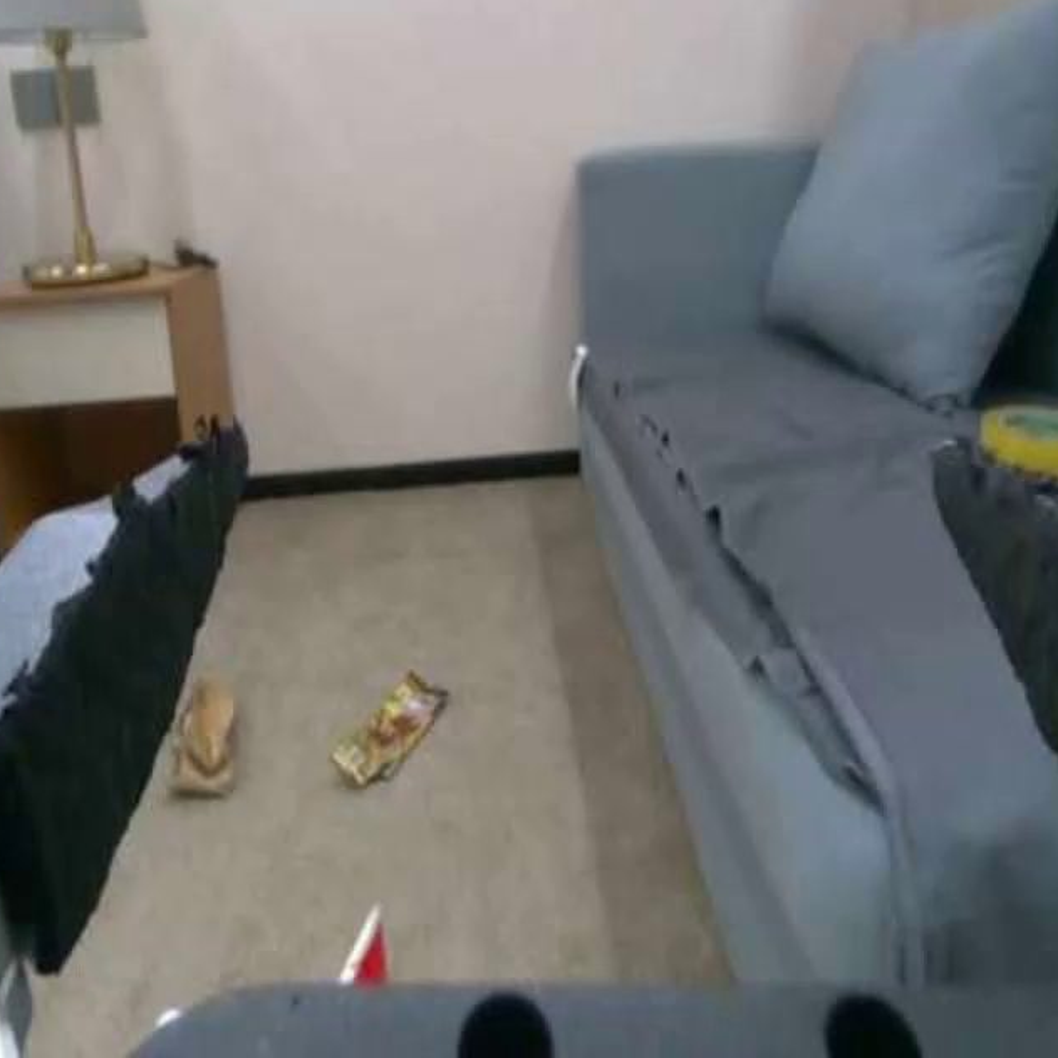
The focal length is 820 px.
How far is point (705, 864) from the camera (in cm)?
90.3
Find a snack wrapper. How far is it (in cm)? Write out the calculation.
Position in the image: (373, 753)
Opposite edges: (346, 778), (437, 687)
Apparent size = √((437 - 346)² + (778 - 687)²) = 129 px
Real size ≈ 19.2 cm
Depth = focal length × real size / apparent size = 820 × 19.2 / 129 = 122.0 cm
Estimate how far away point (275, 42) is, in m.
1.778
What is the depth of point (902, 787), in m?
0.500
